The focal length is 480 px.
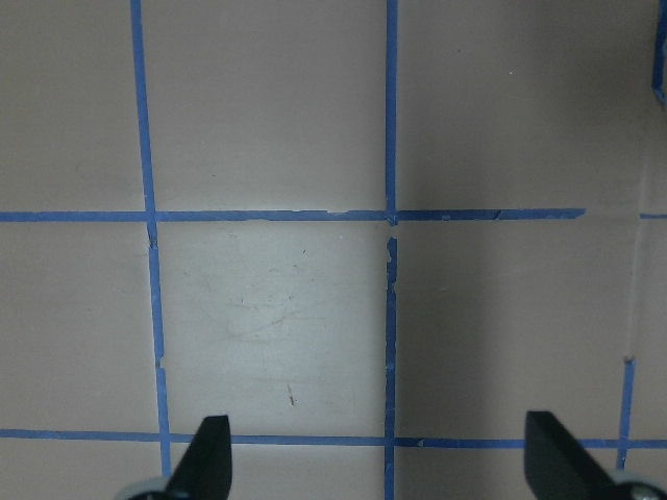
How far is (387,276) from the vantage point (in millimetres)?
480

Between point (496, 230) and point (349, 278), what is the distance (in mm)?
150

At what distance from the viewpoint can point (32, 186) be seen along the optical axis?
0.48m

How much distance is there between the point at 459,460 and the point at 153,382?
13.02 inches

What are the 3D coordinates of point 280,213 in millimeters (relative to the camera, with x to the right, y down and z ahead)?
(-54, -38, 474)

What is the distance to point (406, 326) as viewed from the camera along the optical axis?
487mm

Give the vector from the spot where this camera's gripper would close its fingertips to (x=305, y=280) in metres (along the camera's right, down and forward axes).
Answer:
(-0.043, -0.029, 0.323)

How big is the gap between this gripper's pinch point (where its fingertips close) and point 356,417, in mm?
363

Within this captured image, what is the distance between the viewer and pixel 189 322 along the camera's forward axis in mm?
495

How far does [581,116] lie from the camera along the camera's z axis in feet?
1.47

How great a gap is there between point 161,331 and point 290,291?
0.14 metres

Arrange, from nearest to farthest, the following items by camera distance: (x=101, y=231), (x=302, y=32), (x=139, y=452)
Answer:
(x=302, y=32) → (x=101, y=231) → (x=139, y=452)

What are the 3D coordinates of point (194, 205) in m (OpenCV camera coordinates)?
(-0.140, -0.046, 0.476)

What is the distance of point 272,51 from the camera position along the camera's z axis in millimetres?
450

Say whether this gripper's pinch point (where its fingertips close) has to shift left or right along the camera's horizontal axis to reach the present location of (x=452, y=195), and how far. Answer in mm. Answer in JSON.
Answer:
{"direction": "right", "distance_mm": 100}

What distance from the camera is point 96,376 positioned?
50.9 centimetres

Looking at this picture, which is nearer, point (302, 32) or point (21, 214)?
point (302, 32)

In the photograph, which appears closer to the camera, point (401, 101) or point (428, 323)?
point (401, 101)

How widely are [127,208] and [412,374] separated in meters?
0.33

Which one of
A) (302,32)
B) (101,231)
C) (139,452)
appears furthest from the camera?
(139,452)

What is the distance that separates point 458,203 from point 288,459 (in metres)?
0.32

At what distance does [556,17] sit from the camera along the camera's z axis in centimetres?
43.6

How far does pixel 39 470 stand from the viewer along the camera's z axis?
1.737ft

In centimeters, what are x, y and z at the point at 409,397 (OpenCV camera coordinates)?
(7.5, 15.0, 49.9)

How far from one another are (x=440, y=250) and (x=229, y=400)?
26.7 centimetres

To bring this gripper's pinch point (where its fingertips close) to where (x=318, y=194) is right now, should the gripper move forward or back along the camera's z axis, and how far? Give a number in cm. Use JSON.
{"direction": "forward", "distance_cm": 30.9}

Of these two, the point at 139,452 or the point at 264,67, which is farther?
the point at 139,452
